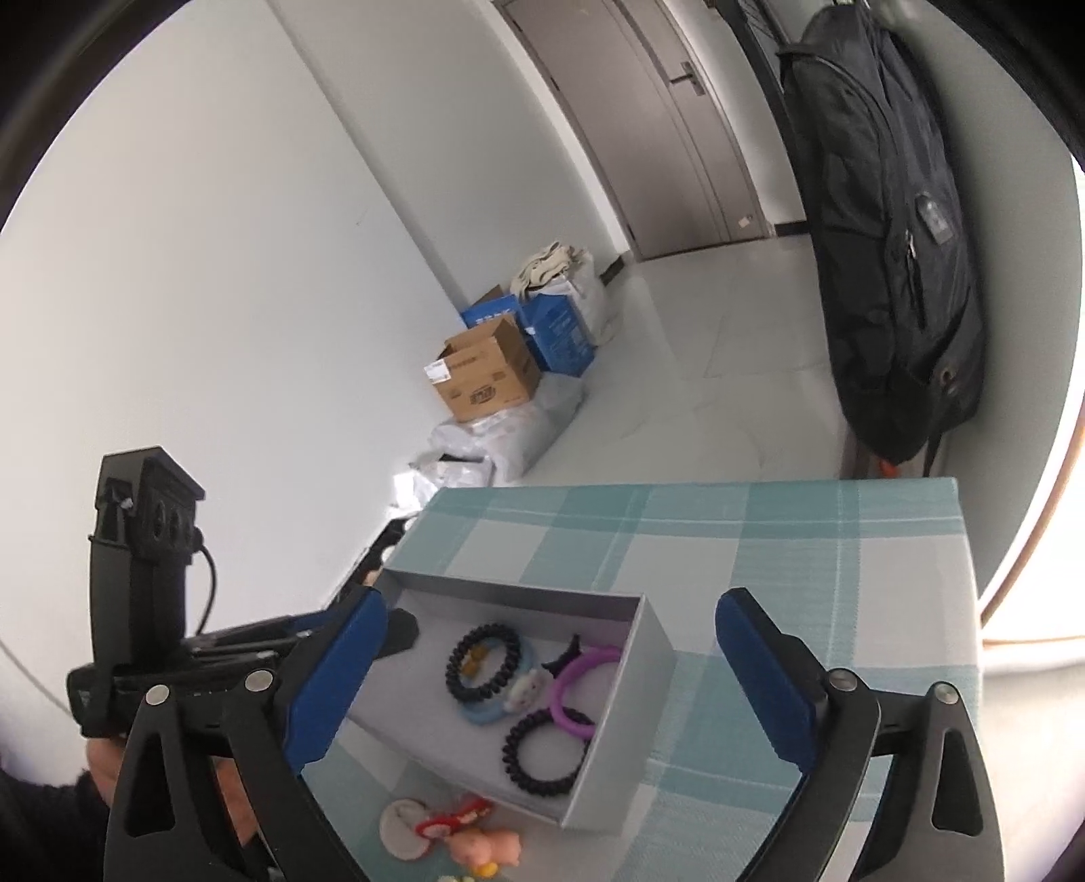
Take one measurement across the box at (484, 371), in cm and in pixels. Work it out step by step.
Real size ≈ 29.3 cm
Endpoints: (440, 394), (527, 350)
Size in pixels = √((527 − 440)² + (394 − 350)²) = 97 px
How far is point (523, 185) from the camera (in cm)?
162.1
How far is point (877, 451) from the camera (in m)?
0.362
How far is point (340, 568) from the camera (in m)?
1.032
